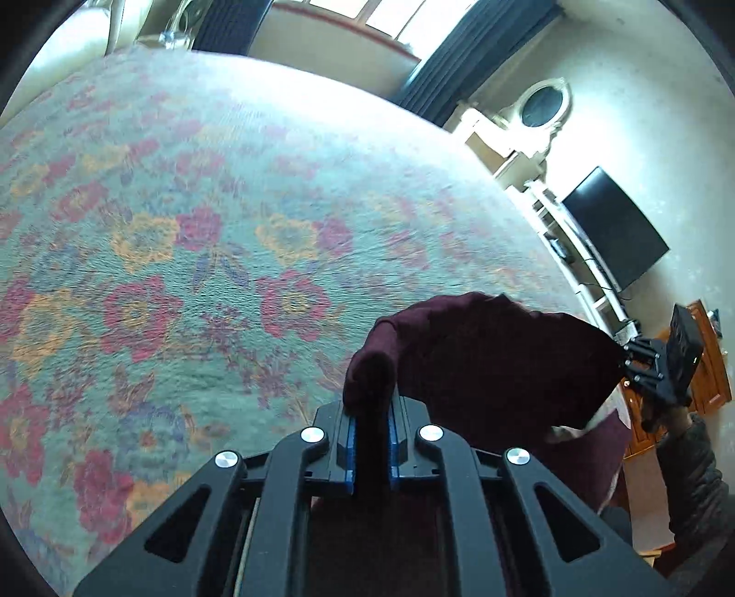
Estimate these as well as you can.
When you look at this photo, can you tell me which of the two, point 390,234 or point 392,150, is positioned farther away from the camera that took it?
Point 392,150 is the more distant one.
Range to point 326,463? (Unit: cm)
The camera is 7.5 centimetres from point 326,463.
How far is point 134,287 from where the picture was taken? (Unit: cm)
Depth: 16.7 centimetres.
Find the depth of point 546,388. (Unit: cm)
About 21.3 centimetres.
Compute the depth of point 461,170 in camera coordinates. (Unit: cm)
Roughly 71.4 centimetres from the viewpoint.
